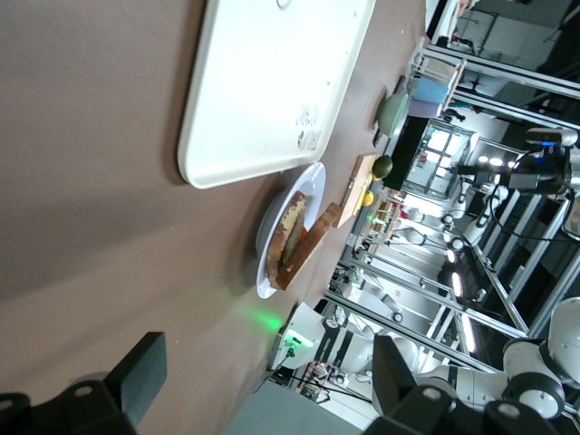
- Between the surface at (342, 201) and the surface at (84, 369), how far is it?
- The distance is about 88 centimeters.
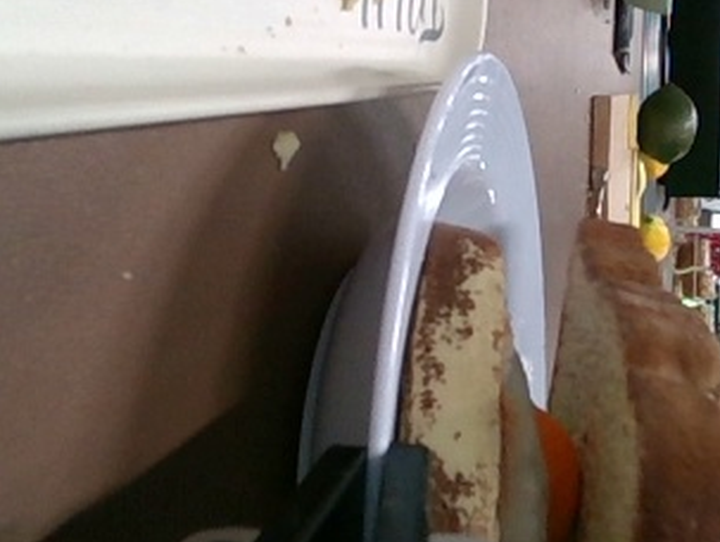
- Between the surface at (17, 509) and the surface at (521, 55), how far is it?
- The distance is about 37 centimeters.
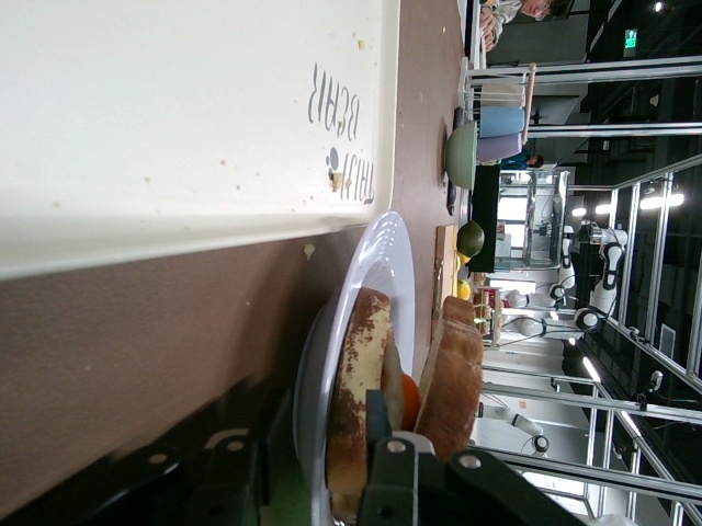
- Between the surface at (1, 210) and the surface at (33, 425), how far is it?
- The distance is about 4 centimeters.
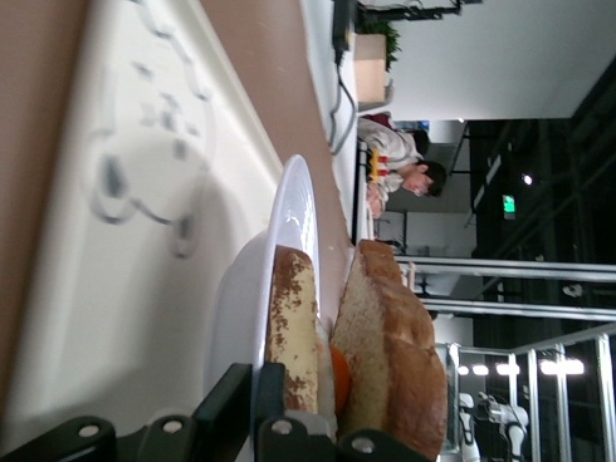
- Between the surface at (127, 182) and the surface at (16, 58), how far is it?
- The distance is about 7 centimeters.
